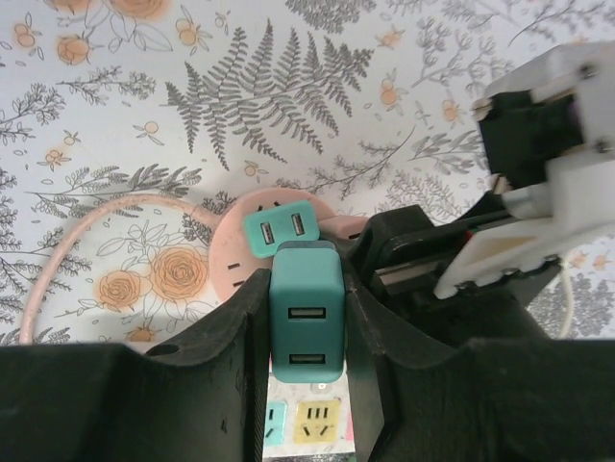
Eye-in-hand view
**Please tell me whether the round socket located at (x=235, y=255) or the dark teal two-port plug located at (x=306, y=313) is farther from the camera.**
round socket

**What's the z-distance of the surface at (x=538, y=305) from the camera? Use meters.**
0.362

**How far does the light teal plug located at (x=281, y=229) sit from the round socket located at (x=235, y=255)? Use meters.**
0.056

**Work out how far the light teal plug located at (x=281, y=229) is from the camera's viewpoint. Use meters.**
0.214

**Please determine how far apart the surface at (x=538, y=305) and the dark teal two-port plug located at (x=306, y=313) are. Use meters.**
0.330

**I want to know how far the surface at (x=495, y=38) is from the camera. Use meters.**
0.319

